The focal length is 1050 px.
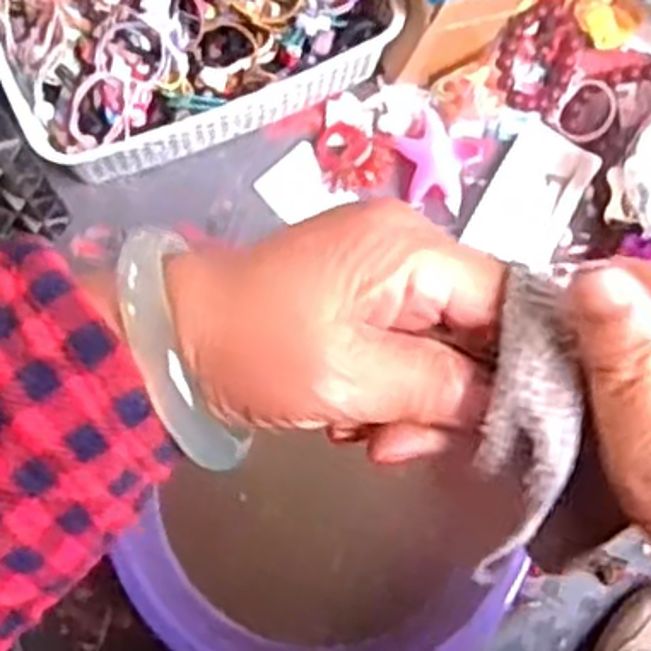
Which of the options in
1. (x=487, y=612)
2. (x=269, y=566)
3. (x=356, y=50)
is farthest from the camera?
(x=269, y=566)

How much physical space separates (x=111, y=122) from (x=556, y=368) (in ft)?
1.813

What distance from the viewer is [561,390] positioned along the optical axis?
27.5 cm

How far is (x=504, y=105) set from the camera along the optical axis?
851mm

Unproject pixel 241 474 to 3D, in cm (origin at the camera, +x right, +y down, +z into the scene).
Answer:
(-9.5, 16.9, 119.5)

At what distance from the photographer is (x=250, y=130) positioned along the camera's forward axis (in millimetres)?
858

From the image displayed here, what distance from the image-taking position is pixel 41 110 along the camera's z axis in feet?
2.510

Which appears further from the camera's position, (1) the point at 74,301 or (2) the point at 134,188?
(2) the point at 134,188

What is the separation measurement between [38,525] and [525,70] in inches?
26.15

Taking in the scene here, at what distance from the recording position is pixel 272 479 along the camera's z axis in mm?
1197

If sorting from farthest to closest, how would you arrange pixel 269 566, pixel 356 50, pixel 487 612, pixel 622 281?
1. pixel 269 566
2. pixel 356 50
3. pixel 487 612
4. pixel 622 281

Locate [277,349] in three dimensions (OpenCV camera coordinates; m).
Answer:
(-0.013, 0.006, 0.276)

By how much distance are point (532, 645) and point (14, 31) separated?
600 mm

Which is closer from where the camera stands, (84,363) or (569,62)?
(84,363)

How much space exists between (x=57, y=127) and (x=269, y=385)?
1.804 feet

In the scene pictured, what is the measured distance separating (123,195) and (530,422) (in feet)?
2.060

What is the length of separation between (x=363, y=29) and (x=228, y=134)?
0.430 ft

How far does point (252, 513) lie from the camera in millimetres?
1206

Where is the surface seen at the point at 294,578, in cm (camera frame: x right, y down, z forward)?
(-3.5, 28.7, 119.5)

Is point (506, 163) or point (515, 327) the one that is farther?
point (506, 163)

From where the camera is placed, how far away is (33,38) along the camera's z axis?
30.40 inches

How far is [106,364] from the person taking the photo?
0.278 meters

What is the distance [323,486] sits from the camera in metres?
1.184
